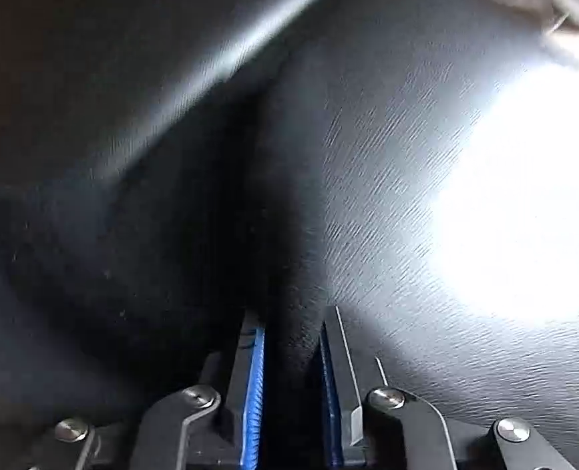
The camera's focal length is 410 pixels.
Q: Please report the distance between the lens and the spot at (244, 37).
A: 30 cm
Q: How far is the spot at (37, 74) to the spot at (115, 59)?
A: 7 cm
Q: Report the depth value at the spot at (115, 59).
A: 27 cm
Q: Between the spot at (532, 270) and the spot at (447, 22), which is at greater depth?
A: the spot at (447, 22)
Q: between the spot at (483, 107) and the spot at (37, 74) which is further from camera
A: the spot at (483, 107)
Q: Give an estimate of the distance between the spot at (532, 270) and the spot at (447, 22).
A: 25 cm
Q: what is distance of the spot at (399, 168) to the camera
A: 26 cm
